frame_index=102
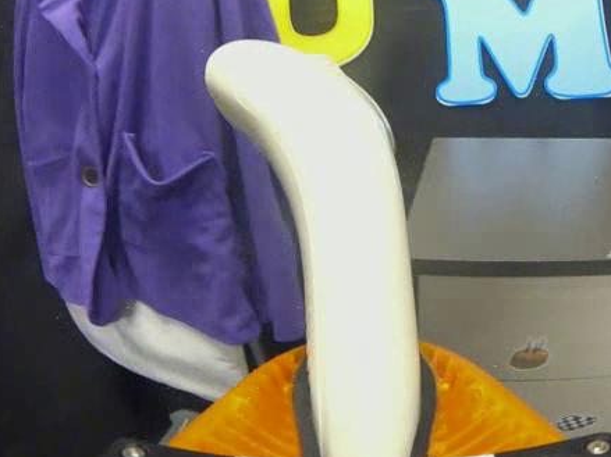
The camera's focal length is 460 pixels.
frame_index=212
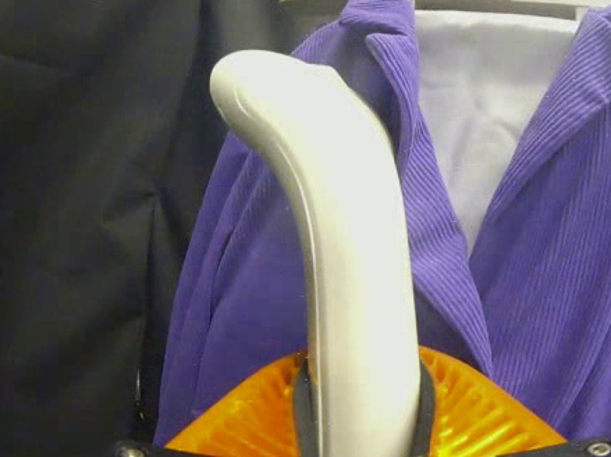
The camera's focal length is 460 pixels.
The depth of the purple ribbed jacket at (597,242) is 0.211 meters.
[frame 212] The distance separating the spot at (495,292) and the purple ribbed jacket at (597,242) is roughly 0.065 meters.
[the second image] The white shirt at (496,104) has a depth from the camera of 0.257 meters.
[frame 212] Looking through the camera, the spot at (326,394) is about 0.108 meters away.
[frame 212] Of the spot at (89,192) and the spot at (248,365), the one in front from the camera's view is the spot at (248,365).
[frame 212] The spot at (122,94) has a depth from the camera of 0.723 meters.
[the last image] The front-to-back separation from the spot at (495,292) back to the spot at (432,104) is 0.040 meters.
